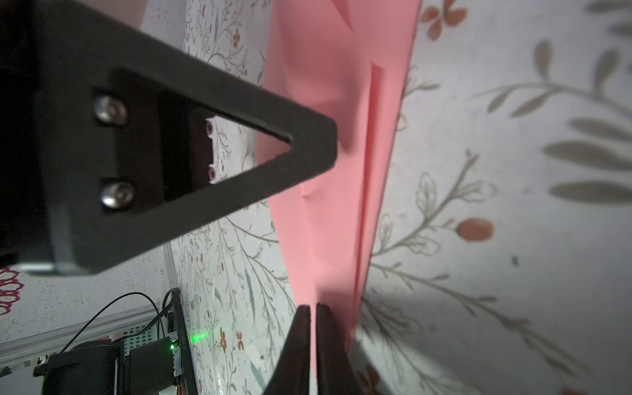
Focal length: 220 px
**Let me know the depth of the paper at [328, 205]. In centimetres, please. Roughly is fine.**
approximately 10 cm

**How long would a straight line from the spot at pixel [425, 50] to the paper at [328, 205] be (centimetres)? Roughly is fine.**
approximately 6 cm

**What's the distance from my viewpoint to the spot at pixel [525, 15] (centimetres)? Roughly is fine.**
approximately 5 cm

